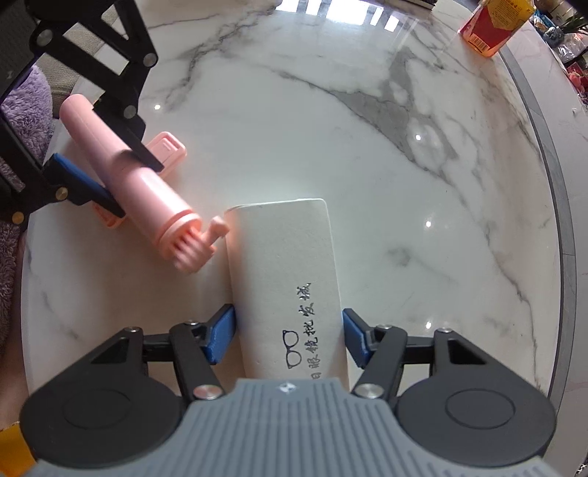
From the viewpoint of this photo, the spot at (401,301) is 7.9 inches away.
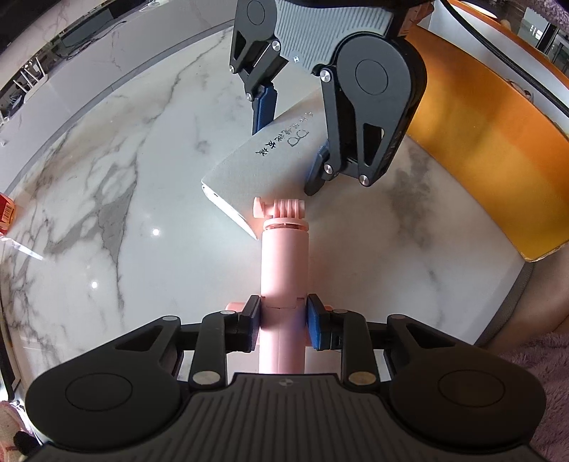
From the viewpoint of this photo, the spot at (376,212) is 8.1 inches away.
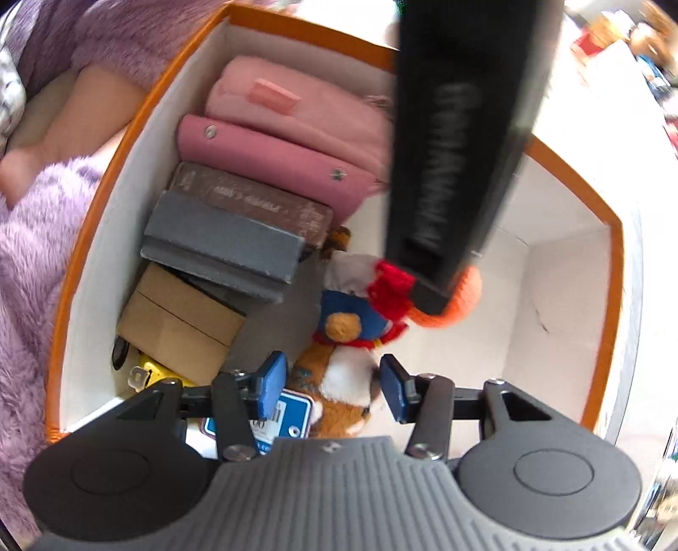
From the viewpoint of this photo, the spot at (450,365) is 9.6 inches away.
